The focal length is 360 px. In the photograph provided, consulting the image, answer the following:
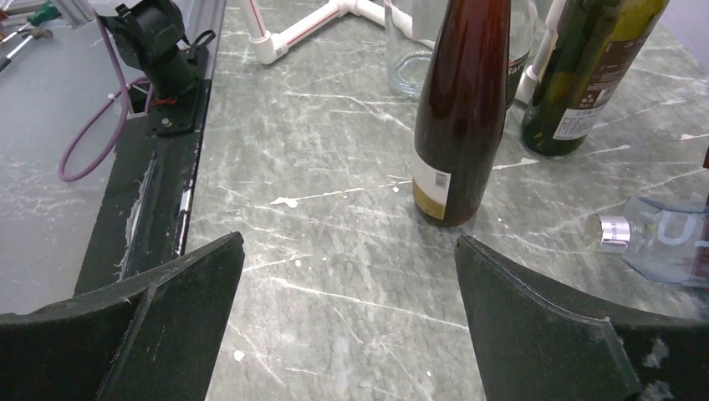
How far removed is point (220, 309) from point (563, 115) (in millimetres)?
386

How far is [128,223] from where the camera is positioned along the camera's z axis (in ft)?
1.451

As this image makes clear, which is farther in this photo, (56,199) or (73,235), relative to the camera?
(56,199)

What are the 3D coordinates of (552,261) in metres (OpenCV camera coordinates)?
(0.196, 0.065, 0.370)

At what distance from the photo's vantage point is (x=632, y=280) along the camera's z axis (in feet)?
1.154

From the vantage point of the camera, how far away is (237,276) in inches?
5.67

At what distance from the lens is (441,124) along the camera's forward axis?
284 mm

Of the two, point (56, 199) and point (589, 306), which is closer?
point (589, 306)

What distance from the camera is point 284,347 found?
35.1cm

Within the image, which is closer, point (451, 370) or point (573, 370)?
point (573, 370)

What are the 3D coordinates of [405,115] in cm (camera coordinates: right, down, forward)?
(6.2, -11.4, 49.9)

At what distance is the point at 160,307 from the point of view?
0.090 m

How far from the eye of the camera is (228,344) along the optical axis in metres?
0.358

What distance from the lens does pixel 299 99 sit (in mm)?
539

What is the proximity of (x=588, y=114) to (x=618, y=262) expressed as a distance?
0.507ft

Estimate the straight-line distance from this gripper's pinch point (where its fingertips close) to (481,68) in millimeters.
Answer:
171

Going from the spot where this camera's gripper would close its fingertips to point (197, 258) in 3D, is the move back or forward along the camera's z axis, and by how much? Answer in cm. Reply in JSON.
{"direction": "back", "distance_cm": 3.7}

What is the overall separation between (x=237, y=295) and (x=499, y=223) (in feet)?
0.964

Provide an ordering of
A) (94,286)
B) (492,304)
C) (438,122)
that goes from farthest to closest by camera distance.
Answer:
(94,286)
(438,122)
(492,304)

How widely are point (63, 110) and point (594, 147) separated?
0.781m

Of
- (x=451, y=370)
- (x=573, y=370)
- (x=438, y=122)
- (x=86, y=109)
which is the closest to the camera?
(x=573, y=370)

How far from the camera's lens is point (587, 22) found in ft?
1.005

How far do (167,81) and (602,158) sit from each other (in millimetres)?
594

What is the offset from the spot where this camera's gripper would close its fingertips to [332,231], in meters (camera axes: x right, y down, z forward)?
(-0.027, 0.019, 0.265)

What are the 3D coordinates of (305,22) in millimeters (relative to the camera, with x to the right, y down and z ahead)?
(-92, -293, 599)

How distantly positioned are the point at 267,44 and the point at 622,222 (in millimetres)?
515

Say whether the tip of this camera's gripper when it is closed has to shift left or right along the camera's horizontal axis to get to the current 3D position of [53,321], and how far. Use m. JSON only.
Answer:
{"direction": "left", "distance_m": 0.047}
